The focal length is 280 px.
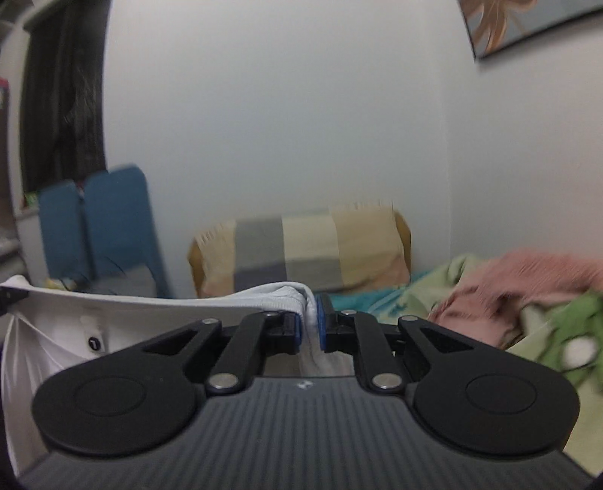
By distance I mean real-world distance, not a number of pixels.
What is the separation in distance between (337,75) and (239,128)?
17.62 inches

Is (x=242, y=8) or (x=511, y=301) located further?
(x=242, y=8)

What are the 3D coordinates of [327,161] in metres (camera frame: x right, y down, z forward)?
(0.082, -0.287, 1.068)

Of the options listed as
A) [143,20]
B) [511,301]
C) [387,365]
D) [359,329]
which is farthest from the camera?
[143,20]

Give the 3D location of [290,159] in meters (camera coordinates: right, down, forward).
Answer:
(-0.062, -0.293, 1.069)

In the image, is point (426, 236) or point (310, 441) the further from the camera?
point (426, 236)

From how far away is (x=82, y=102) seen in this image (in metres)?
1.03

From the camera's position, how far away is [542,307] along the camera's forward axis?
0.26m

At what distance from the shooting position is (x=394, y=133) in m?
1.04

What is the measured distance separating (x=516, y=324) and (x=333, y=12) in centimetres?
126.2

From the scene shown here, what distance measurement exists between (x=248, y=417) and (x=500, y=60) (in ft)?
3.43

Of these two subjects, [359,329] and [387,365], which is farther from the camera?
[359,329]

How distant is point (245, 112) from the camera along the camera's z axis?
40.56 inches

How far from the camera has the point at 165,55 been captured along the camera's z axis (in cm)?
95.2

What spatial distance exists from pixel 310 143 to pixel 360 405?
1.08 metres

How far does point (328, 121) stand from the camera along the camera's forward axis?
1.04 m

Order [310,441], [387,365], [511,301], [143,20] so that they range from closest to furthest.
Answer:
[310,441] → [387,365] → [511,301] → [143,20]

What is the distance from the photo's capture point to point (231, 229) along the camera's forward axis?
98.0 centimetres

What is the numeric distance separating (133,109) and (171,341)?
133.7 centimetres

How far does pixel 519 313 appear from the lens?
0.994ft

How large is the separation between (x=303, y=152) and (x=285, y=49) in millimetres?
456

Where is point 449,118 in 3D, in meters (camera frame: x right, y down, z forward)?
(0.612, -0.498, 1.016)

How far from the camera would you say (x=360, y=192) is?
3.573 ft
